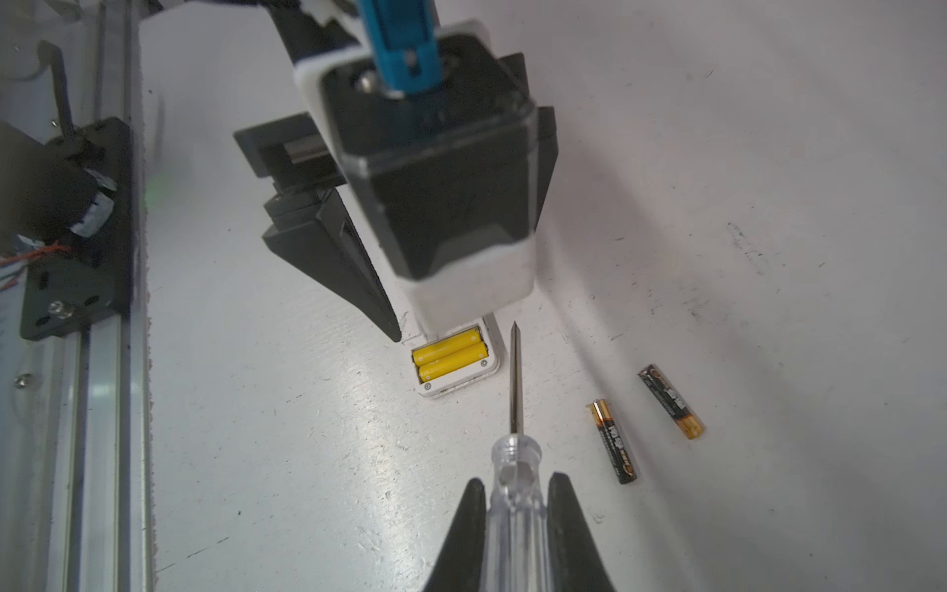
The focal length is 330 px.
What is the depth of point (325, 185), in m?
0.119
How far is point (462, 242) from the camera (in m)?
0.062
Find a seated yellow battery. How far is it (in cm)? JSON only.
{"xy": [461, 358], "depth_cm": 20.4}
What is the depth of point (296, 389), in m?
0.217
